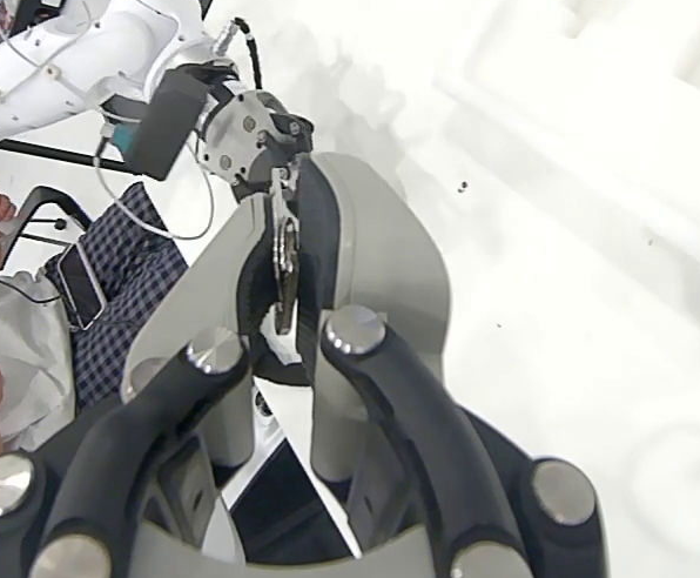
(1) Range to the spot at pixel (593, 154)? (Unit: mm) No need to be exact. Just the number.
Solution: 333
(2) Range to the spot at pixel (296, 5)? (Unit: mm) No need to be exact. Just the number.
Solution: 559
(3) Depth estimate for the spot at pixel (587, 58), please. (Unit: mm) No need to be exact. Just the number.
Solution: 337
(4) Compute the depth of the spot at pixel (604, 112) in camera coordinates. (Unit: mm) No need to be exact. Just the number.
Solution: 331
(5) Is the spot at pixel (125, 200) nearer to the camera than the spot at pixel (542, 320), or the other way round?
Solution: spot at pixel (542, 320)
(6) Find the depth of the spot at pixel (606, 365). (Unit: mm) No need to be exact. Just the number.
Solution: 366
